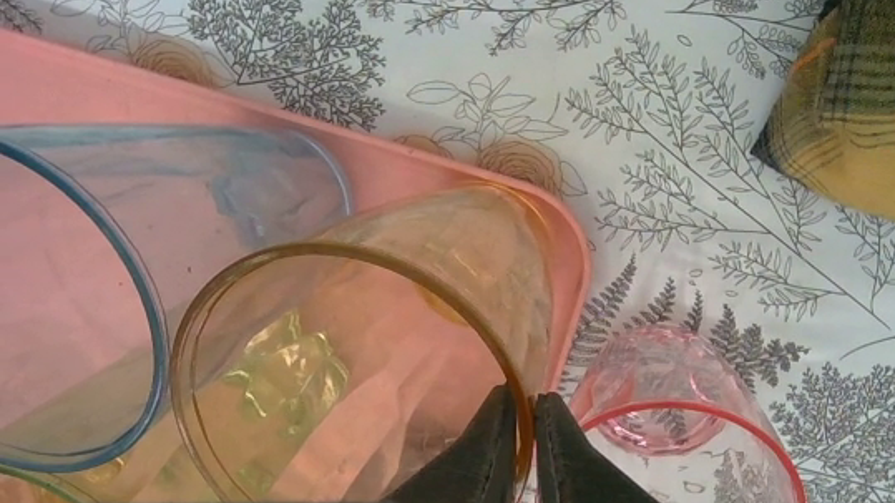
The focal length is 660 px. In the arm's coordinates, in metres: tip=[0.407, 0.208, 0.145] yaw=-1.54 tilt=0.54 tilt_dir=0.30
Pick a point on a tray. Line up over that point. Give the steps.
Tray: pixel (568, 264)
Where the gripper would land: (578, 266)
Gap right in the image ~ -0.005 m
Gap up in the image ~ -0.001 m
Image right, in the arm's axes = (cos(yaw), sin(yaw)) = (cos(-1.54), sin(-1.54)) = (0.031, -1.000)
Image up, in the arm's axes = (-sin(yaw), cos(yaw)) = (1.000, 0.031)
Move = gap right * image right + gap up * image up = -0.005 * (0.031, -1.000) + (-0.001) * (1.000, 0.031) = (-0.001, 0.005) m
Goal = tip + move = (0.407, 0.208) + (-0.001, 0.005) = (0.406, 0.213) m
Length of the move = sqrt((-0.001)**2 + 0.005**2) = 0.005 m
Lined up to begin with (within 0.02 m)? 0.005 < 0.02, so yes
